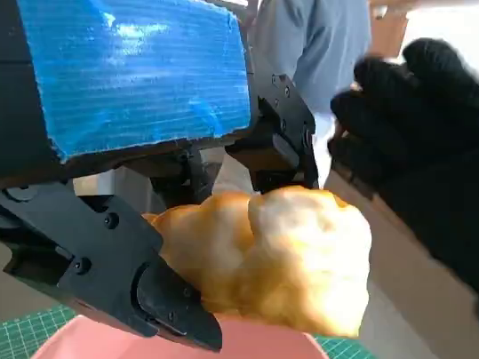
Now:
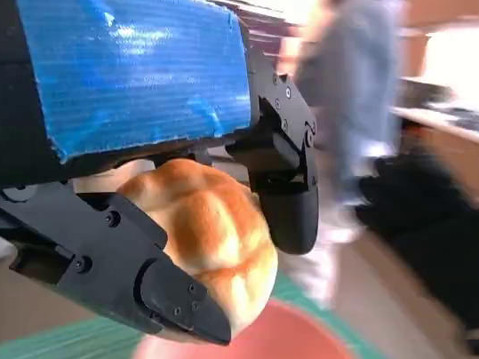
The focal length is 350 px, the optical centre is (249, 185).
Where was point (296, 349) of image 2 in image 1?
[268, 355]
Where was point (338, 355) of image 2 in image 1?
out of view
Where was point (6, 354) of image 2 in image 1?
out of view
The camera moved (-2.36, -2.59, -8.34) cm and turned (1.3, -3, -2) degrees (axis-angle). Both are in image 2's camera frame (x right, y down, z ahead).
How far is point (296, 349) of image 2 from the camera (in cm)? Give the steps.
In image 1: (268, 355)
Lens distortion: small
With the camera's turn undone = (268, 355) rotated by (-1.3, 3, 2) degrees = (281, 366)
Parallax in y = 366 − 349 = 17 px
Pixels from centre = 366 − 185 = 181 px
Depth = (focal length × move down − pixels from centre × move ahead) / parallax = (350 × (-2.59) − 181 × (-8.34)) / 17 = (-906.5 − (-1509.54)) / 17 = 603.04 / 17 = 35.5 cm
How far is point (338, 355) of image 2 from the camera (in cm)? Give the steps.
In image 1: out of view, so can't triangulate
Estimated depth ≈ 33.4 cm
